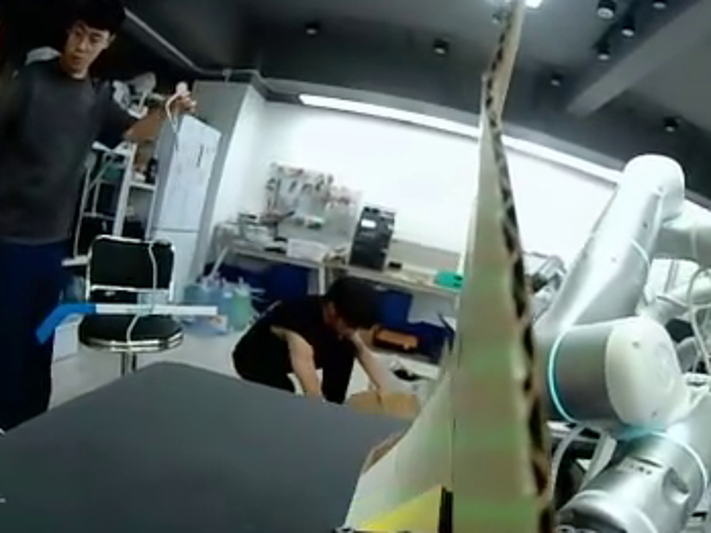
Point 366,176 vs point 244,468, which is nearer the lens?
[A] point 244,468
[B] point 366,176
A

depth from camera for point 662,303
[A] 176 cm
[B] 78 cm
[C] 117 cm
C

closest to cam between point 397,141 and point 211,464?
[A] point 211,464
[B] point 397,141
A

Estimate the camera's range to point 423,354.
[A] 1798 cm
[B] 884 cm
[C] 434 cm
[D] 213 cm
C

